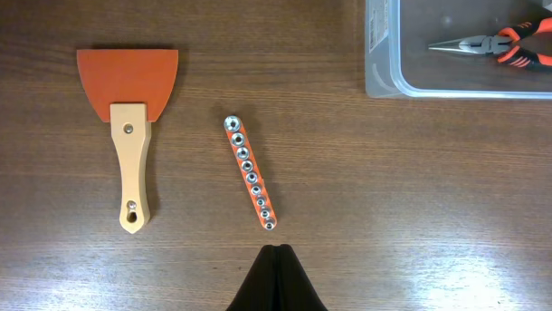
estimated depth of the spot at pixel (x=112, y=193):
30.9 cm
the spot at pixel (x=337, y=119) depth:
30.8 cm
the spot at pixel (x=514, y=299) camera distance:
32.3 cm
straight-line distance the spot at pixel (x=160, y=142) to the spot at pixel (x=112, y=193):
7.4 cm
